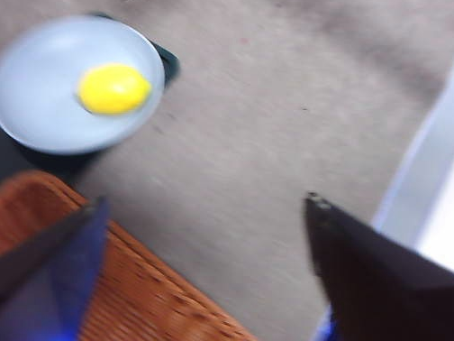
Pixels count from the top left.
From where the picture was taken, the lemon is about 0.451 metres away.
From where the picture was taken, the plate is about 0.499 metres away.
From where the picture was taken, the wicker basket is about 0.394 metres away.
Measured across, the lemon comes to 0.082 metres.
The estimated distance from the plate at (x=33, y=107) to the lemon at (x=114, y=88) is 0.120 metres.
